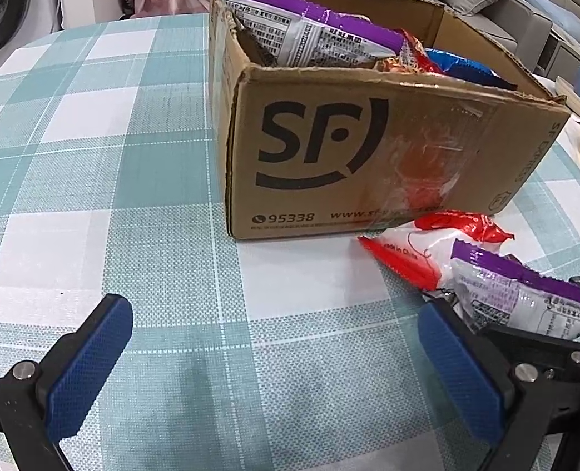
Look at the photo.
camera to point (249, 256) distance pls That's 18.3 centimetres.
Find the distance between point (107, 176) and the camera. It's about 20.2 centimetres away.
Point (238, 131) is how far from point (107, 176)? The distance is about 12.6 centimetres.
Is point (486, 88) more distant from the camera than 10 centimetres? yep
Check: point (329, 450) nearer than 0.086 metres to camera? nope
